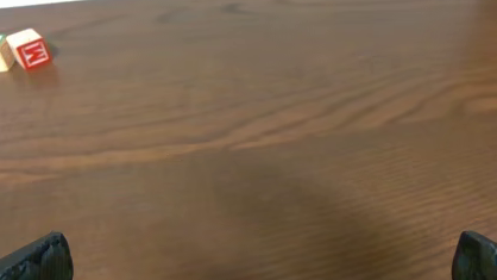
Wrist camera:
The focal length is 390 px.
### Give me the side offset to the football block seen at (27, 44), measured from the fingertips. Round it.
left: 24 cm

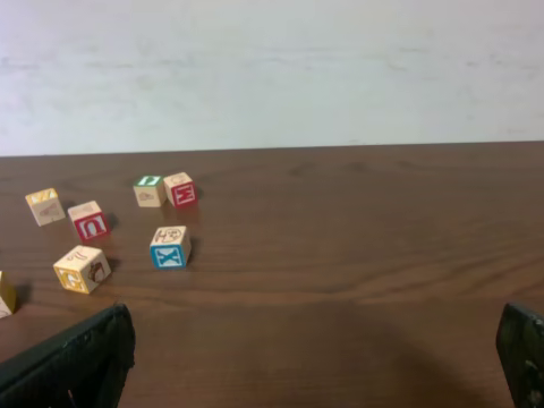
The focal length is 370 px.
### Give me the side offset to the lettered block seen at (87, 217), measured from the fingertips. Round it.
left: 24 cm

